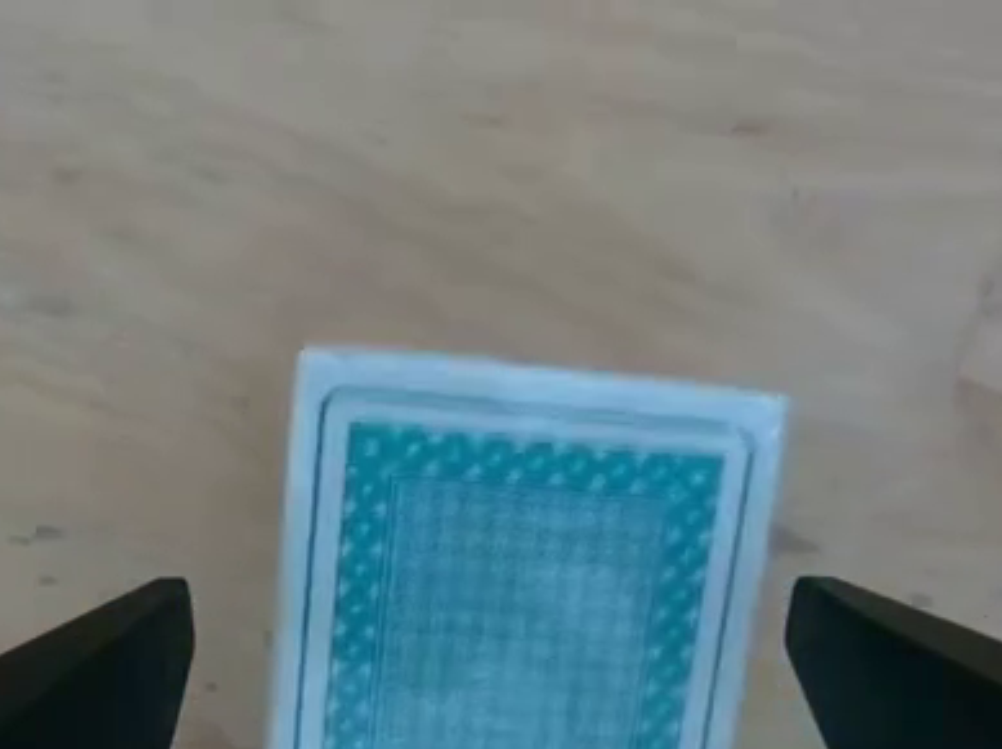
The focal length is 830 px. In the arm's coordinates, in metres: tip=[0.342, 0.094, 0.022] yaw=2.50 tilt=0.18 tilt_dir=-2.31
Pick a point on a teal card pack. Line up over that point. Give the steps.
Teal card pack: pixel (529, 505)
Going straight down, the gripper lands at: (483, 582)
Gap right in the image ~ 0.006 m
Gap up in the image ~ 0.012 m
Image right, in the arm's axes = (cos(yaw), sin(yaw)) = (cos(2.50), sin(2.50)) = (-0.801, 0.598)
Image up, in the arm's axes = (-sin(yaw), cos(yaw)) = (-0.598, -0.801)
Move = gap right * image right + gap up * image up = 0.006 * (-0.801, 0.598) + 0.012 * (-0.598, -0.801) = (-0.012, -0.006) m
New position = tip + move = (0.342, 0.094) + (-0.012, -0.006) = (0.330, 0.088) m
Distance to move = sqrt((-0.012)**2 + (-0.006)**2) = 0.013 m
Lined up to begin with (within 0.02 m)? 0.013 < 0.02, so yes
